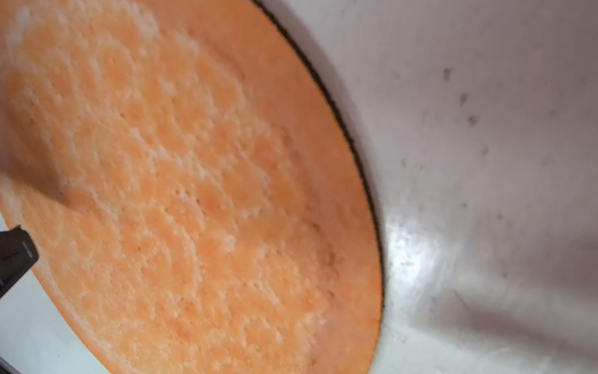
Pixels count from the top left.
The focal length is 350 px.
[request] Give me the depth of the point at (436, 358).
[reply] 11.6 cm
[request] Determine the distance from the point at (272, 147) to the point at (436, 358).
[reply] 8.4 cm
[request] Estimate depth: the point at (428, 55).
[reply] 8.9 cm
[request] is the point at (272, 147) further away than 20 cm from cam
[reply] no
[request] Distance of the point at (190, 25) from the lens?
[reply] 10.5 cm
